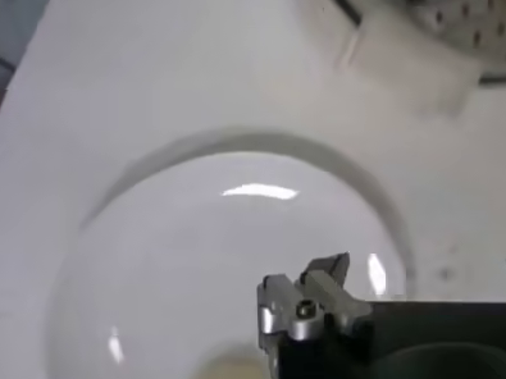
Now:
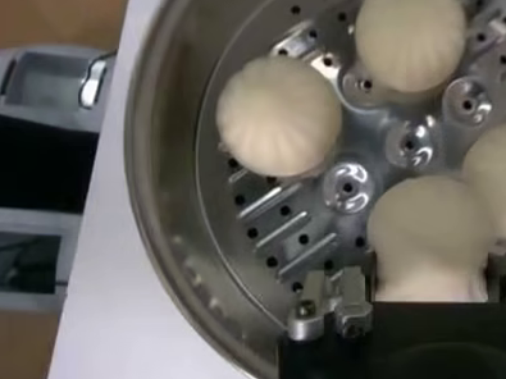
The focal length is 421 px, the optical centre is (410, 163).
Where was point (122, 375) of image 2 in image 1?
[111, 68]
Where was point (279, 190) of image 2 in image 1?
out of view
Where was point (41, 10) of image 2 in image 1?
out of view
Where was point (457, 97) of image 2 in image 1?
out of view
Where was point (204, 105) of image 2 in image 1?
out of view
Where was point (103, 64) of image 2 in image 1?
out of view
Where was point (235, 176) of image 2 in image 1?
out of view
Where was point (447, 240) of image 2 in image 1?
out of view
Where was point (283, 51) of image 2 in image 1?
out of view
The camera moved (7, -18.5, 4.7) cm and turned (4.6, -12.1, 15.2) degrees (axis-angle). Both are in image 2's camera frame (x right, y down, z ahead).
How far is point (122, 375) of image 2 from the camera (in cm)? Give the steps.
Match in image 1: (111, 68)
Lens distortion: small
Corrected for the turn = (111, 68) rotated by (-4.6, 12.1, -15.2) degrees = (222, 172)
Parallax in y = 172 − 375 = -203 px
Pixels from centre = 172 − 163 = 9 px
Depth = (focal length × move down − pixels from centre × move ahead) / parallax = (421 × (-18.5) − 9 × 4.7) / (-203) = (-7788.5 − 42.3) / (-203) = -7830.8 / (-203) = 38.6 cm
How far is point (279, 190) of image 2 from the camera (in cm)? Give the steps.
Match in image 1: out of view, so can't triangulate
Depth ≈ 27.8 cm
